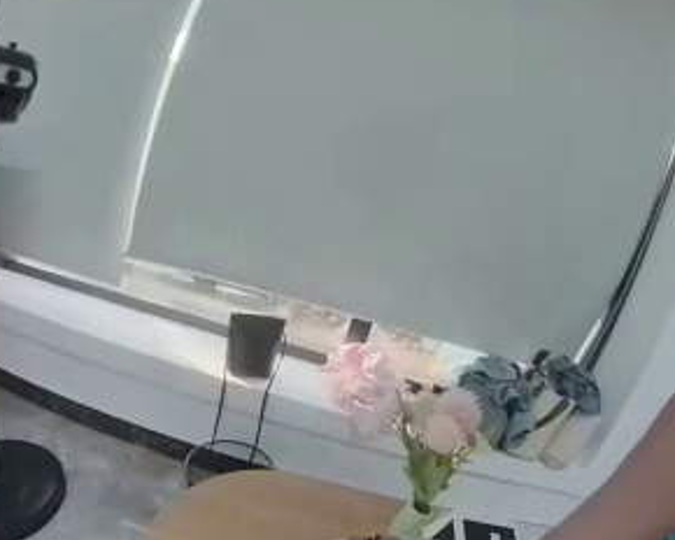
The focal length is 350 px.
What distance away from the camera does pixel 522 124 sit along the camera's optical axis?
1.092 meters

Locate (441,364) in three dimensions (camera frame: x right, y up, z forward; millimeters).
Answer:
(423, -377, 1356)

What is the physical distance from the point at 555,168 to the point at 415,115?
0.507 metres

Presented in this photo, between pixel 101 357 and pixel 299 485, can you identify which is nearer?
pixel 299 485

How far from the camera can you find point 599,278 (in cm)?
112.6

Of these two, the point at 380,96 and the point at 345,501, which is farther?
the point at 380,96

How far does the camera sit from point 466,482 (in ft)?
3.276

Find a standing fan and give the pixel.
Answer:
(1,82)

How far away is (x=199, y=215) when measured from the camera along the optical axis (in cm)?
118.8

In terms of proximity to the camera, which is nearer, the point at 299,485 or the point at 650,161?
the point at 299,485

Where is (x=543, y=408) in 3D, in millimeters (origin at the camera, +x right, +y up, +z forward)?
(670, -427, 960)

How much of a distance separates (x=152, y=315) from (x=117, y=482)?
0.649 metres

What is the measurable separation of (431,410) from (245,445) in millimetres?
851

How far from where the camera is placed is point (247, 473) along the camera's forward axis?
22.16 inches

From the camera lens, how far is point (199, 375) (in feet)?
3.404

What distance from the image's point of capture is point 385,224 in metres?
1.159

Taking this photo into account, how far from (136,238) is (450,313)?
1.138 metres

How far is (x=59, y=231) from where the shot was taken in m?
1.234
